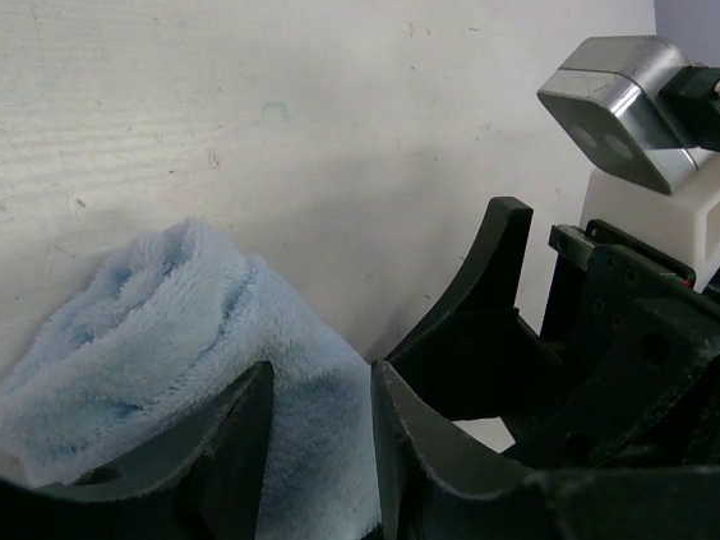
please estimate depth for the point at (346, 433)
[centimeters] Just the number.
15.0
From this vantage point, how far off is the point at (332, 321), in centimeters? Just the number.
21.7
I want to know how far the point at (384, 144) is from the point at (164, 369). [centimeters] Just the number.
16.3
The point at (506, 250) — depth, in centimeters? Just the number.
19.9
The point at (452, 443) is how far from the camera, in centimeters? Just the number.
8.6
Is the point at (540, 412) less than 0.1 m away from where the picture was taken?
No
